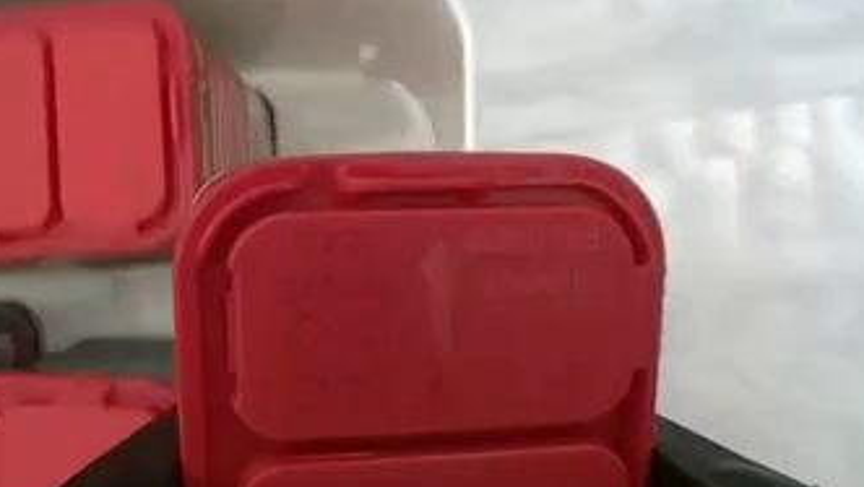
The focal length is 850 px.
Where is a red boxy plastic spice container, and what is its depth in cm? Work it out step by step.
Pixel: (425, 290)
Edge pixels: (183, 450), (649, 450)
Apparent size = 649 - 183 = 466 px
Actual size ≈ 4.4 cm
Distance = focal length × actual size / apparent size = 850 × 4.4 / 466 = 8.0 cm
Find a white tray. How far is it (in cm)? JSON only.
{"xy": [344, 58], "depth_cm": 22.8}
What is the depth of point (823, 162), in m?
0.22
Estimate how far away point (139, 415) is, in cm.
15.5
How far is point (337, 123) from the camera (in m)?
0.24
